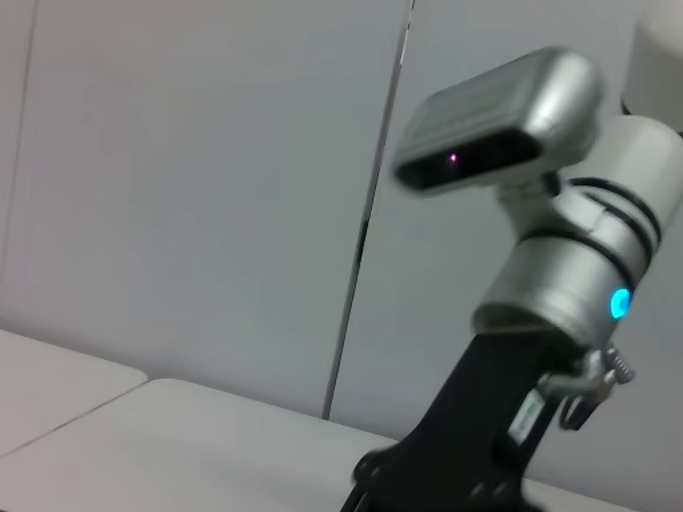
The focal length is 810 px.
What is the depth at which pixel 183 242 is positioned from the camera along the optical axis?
812mm

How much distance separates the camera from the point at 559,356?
37.2 centimetres

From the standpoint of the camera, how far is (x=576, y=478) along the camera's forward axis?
75.0 centimetres

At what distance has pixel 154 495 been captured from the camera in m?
0.577

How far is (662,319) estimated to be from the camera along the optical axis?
720 mm

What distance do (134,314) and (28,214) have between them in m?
0.154

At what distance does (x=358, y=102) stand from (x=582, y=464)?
1.283ft

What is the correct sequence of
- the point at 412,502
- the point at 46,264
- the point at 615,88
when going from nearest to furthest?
1. the point at 412,502
2. the point at 615,88
3. the point at 46,264

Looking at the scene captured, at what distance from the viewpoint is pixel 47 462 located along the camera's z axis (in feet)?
1.955

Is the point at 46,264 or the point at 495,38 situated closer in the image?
the point at 495,38

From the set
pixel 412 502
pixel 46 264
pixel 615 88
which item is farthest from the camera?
pixel 46 264

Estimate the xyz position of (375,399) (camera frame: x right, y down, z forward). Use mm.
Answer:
(33, 139, 782)

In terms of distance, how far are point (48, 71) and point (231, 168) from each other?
0.714 feet

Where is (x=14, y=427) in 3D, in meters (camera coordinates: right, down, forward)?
(-0.258, 0.135, 0.640)

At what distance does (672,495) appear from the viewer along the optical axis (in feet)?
2.415

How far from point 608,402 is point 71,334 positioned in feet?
1.768

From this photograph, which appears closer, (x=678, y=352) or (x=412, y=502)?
(x=412, y=502)

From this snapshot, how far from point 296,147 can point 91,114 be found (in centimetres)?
21.8

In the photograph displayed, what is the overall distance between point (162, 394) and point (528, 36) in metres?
0.467

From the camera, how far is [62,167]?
0.835 m

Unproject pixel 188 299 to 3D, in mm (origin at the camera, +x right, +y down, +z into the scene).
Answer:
(-154, 44, 817)

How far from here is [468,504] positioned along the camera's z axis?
0.330 meters

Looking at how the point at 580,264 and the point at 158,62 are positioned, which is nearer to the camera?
the point at 580,264
